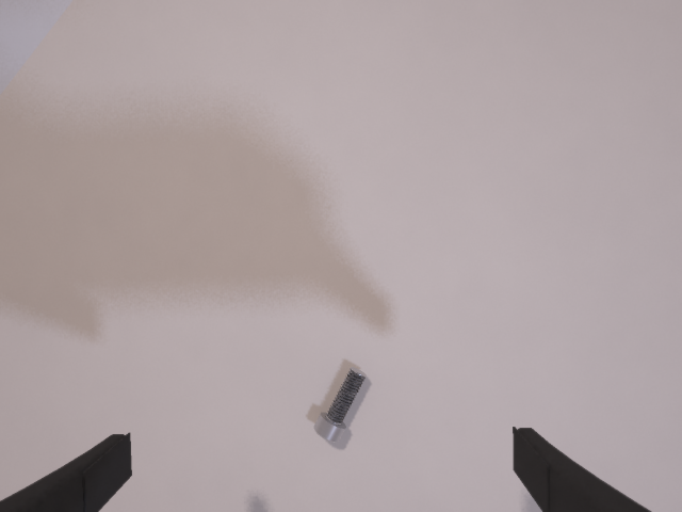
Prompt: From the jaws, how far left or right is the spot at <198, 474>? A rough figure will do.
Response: 6 centimetres left

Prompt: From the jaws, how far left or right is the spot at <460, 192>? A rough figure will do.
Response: 6 centimetres right

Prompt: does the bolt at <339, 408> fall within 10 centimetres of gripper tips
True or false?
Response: True

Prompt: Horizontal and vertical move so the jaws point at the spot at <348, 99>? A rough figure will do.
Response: 1 centimetre right, 12 centimetres up

